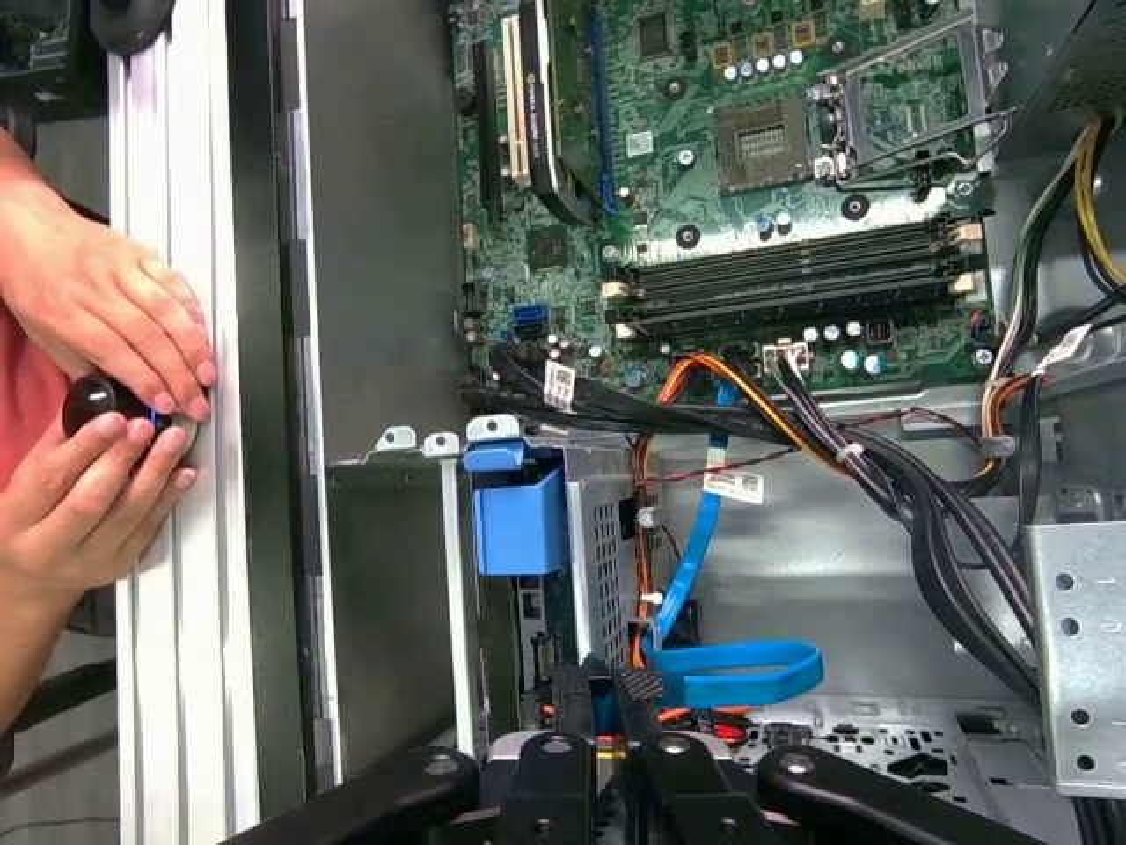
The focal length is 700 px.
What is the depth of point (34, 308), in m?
0.431
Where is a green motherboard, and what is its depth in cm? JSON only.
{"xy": [694, 131], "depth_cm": 34.0}
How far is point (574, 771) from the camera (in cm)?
10.5
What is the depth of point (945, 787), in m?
0.249
